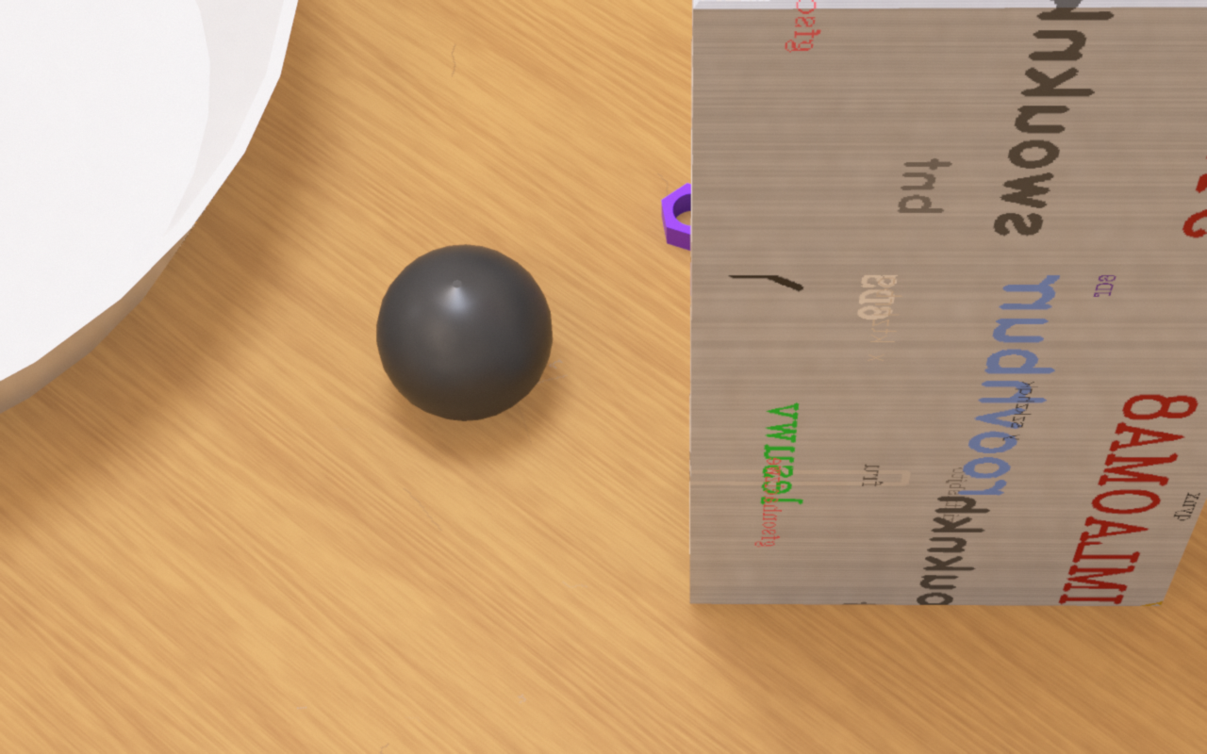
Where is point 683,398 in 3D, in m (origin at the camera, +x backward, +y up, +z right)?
(-0.482, -0.005, 0.017)

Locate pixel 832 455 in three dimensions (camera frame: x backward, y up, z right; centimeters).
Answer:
(-40.2, -1.4, 4.1)

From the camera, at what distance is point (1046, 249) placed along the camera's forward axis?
34.5 cm

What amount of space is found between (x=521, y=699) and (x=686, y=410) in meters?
0.074

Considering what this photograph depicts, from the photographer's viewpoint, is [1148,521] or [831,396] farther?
[1148,521]

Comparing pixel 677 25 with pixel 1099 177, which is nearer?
pixel 1099 177

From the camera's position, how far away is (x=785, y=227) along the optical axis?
13.44 inches

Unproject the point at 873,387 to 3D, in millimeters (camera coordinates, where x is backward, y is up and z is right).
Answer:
(-381, -2, 46)

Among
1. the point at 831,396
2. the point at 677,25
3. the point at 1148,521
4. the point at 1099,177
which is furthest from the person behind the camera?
the point at 677,25

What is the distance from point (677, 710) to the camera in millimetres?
444

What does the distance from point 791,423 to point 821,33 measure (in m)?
0.105

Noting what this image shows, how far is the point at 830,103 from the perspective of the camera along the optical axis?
1.034 feet

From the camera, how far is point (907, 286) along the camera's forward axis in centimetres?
35.4

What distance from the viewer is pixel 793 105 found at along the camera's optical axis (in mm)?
316

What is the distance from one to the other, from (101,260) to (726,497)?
16.6cm

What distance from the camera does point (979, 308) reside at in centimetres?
35.9

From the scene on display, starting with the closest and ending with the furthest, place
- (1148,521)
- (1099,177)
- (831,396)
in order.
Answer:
(1099,177) < (831,396) < (1148,521)

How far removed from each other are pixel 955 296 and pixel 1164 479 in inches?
2.94

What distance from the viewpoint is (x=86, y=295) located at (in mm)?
495

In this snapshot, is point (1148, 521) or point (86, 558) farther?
point (86, 558)

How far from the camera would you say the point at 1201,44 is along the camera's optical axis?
0.303 metres

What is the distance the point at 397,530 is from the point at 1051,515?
136 mm
